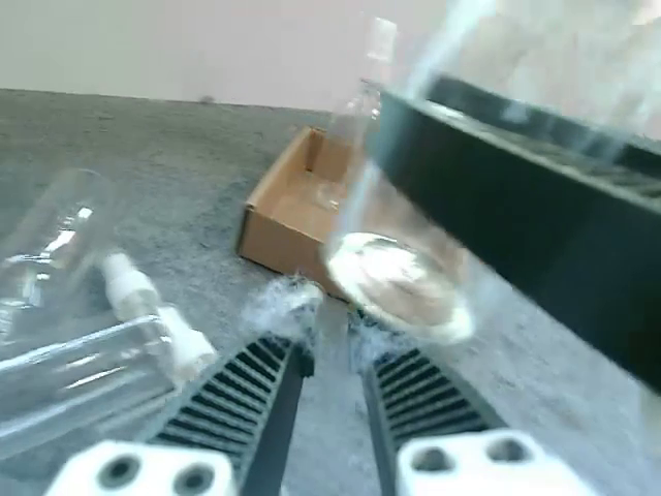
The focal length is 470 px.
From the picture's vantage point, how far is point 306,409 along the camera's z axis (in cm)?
24.5

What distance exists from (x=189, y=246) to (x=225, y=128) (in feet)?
0.633

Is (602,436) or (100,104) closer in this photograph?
(602,436)

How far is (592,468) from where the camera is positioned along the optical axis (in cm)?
27.5

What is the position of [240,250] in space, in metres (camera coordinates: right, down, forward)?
(-0.061, 0.004, 0.315)

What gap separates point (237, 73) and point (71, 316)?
326 millimetres

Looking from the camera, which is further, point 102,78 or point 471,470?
point 102,78

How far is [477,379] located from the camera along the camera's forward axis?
303 mm

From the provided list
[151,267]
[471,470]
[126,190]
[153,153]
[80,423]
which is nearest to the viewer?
[471,470]

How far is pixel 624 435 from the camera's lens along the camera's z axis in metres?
0.305

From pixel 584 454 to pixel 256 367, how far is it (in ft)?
0.864

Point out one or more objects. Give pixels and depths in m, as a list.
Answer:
- cardboard box (280, 243): 0.305 m

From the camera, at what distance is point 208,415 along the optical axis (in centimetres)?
9.0

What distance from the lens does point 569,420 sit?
0.301 meters

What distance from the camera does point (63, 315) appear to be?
242 mm

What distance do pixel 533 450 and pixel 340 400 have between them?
190 millimetres

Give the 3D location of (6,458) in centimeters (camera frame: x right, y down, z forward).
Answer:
(-12.8, 8.4, 18.3)

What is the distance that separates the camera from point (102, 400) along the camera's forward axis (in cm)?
21.4
